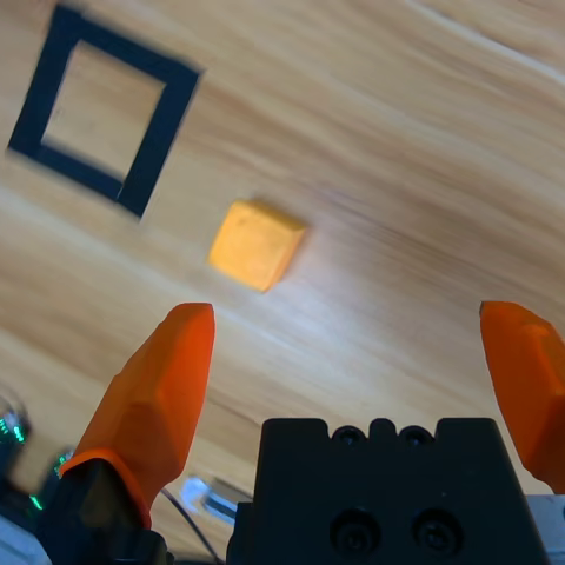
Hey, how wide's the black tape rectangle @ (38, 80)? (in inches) Close to 4.0 inches.
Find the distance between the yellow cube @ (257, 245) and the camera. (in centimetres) Estimated at 26.5 centimetres.
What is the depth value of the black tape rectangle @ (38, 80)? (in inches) Approximately 11.6 inches.
